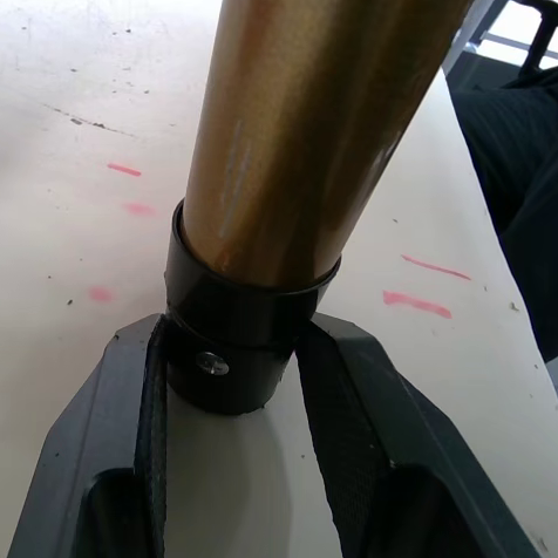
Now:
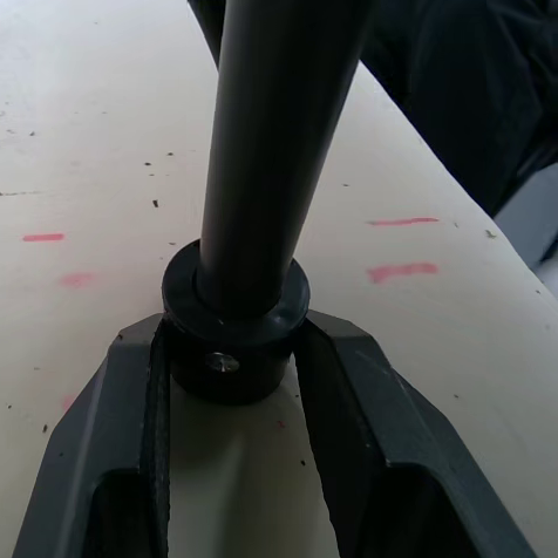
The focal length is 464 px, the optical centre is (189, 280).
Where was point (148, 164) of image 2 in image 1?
hidden
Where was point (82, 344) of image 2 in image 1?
[124, 254]
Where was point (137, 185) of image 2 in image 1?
hidden
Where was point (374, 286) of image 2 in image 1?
[386, 306]
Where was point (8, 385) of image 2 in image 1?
[56, 260]
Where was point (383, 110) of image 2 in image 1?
[462, 176]
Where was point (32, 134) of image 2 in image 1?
[146, 91]
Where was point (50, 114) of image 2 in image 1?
[167, 81]
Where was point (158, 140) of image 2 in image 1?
hidden
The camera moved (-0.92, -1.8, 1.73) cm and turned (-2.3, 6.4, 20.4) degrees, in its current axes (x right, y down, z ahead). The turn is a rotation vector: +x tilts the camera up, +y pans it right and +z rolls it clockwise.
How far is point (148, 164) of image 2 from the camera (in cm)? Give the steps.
In image 1: hidden, so can't triangulate
Estimated depth ≈ 15.9 cm
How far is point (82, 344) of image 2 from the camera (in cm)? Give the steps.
In image 1: (124, 254)
Lens distortion: small
Corrected for the turn = (124, 254) rotated by (2.3, -6.4, -20.4) degrees = (62, 269)
Parallax in y = 269 - 344 = -75 px
Pixels from centre = 269 - 280 = -11 px
Depth = (focal length · move down - pixels from centre · move ahead) / parallax = (464 · (-1.8) - (-11) · 1.73) / (-75) = (-835.2 - (-19.03)) / (-75) = -816.17 / (-75) = 10.9 cm
